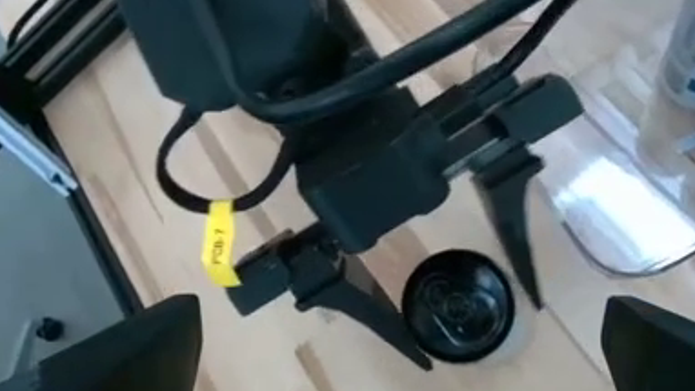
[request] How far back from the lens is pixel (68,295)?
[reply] 167.6 cm.
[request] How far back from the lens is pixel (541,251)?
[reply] 42.2 cm.
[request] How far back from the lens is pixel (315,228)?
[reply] 28.9 cm.
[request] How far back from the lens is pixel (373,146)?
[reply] 21.6 cm.
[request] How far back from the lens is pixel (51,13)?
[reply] 63.9 cm.
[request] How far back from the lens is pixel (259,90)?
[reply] 20.3 cm.
